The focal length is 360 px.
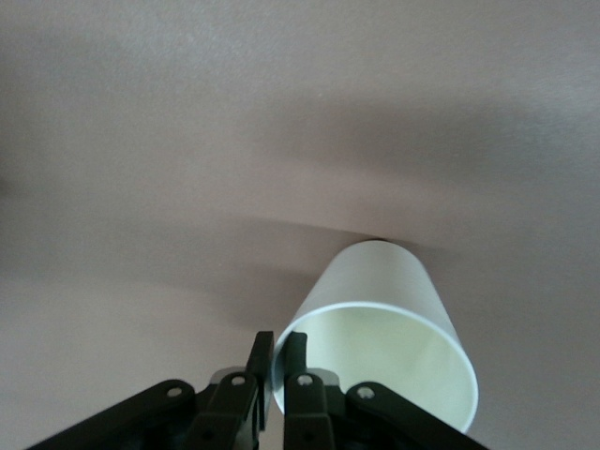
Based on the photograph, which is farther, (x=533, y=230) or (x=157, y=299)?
(x=157, y=299)

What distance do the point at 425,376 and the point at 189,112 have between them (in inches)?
6.88

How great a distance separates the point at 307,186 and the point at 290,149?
2.1 cm

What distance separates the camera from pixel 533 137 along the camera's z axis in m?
0.177

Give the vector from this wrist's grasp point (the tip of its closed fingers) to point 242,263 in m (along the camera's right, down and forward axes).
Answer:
(-0.026, -0.041, 0.053)

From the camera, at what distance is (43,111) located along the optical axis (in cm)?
19.5

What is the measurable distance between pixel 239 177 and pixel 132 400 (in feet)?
0.401

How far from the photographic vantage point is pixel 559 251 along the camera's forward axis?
0.646ft

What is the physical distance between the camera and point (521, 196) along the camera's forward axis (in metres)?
0.188

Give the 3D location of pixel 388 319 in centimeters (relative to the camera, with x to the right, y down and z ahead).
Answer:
(5.0, 5.3, 21.2)

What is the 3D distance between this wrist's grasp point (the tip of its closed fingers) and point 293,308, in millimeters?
63

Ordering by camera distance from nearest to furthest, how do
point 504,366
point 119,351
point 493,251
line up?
point 493,251
point 504,366
point 119,351

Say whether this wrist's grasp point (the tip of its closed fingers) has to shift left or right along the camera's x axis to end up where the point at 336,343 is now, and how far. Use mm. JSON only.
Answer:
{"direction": "right", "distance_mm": 29}

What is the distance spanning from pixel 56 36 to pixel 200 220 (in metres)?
0.116

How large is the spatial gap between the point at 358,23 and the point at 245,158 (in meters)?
0.085

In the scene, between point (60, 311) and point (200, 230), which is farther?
point (60, 311)

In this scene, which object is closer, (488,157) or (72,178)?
(488,157)

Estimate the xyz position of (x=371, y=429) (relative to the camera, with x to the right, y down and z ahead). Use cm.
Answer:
(2.0, 5.7, 10.3)

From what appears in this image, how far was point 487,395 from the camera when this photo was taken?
23.6cm

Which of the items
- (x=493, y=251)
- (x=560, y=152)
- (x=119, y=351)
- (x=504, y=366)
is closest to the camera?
(x=560, y=152)

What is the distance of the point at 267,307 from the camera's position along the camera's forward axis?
0.744 feet

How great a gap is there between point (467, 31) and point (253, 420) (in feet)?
0.598

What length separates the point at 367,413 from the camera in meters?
0.102

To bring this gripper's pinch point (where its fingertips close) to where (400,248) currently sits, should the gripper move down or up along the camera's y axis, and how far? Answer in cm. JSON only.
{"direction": "up", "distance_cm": 5.1}

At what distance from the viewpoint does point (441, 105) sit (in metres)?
0.176

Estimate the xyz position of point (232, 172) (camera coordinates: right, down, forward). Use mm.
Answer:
(-39, -31, 198)

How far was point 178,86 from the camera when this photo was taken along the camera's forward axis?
0.184 metres
